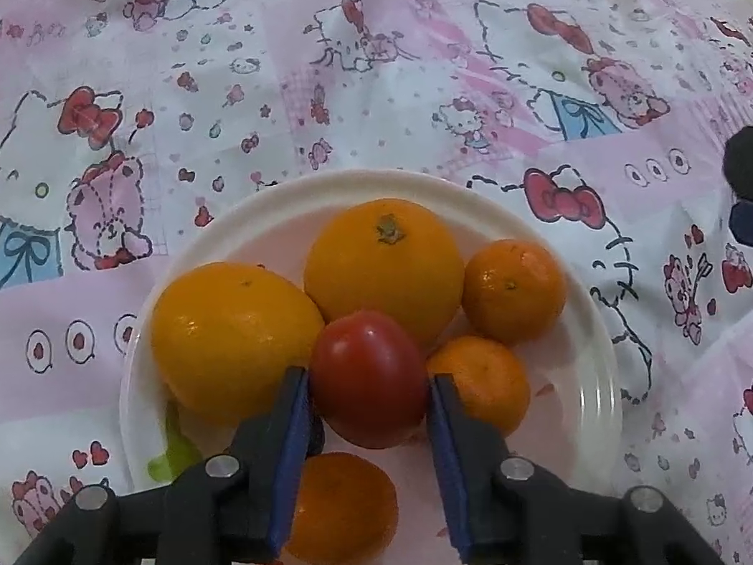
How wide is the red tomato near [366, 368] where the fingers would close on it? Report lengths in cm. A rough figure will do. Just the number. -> 3
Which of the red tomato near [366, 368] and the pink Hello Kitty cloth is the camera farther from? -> pink Hello Kitty cloth
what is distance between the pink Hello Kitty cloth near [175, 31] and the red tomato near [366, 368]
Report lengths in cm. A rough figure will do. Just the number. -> 25
